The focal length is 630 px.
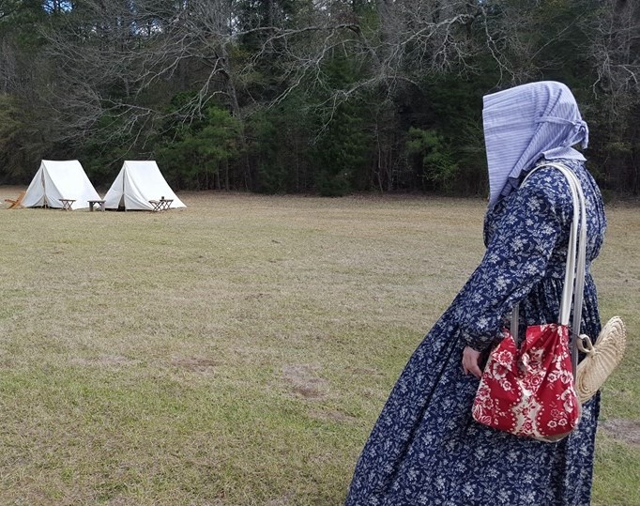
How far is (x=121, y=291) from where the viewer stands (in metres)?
5.22

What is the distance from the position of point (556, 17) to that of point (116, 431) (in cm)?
1620

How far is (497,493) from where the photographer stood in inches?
60.6

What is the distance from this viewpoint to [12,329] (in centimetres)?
404

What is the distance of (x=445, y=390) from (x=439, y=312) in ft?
10.3

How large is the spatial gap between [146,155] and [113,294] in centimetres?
1701

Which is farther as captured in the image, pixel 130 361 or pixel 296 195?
pixel 296 195

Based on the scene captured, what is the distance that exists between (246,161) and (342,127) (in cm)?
417

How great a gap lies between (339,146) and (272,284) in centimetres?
1267

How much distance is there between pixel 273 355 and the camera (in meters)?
3.63

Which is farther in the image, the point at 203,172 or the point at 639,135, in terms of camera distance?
the point at 203,172

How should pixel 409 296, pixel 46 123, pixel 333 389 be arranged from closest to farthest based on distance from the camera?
1. pixel 333 389
2. pixel 409 296
3. pixel 46 123

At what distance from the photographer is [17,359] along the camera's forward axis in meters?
3.44

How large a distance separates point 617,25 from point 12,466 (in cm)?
1560

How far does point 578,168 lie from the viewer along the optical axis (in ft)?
4.92

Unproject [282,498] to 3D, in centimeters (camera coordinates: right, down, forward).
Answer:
(-13, 83, 214)

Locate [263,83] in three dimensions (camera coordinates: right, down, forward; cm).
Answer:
(-184, -551, 2039)

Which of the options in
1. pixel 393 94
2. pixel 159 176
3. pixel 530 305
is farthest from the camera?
pixel 393 94

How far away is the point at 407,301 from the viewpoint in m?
5.00

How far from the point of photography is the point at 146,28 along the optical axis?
21.0 m

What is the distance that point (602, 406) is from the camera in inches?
118

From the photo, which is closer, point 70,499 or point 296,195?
point 70,499

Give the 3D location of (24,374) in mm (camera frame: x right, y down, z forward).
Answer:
(-1501, 616, 3199)
